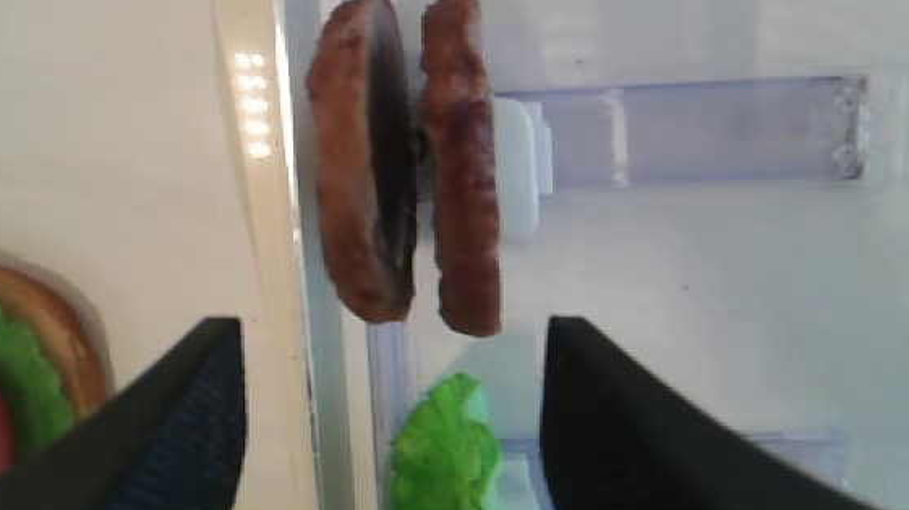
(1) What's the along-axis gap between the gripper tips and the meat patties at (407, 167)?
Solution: 3.7 inches
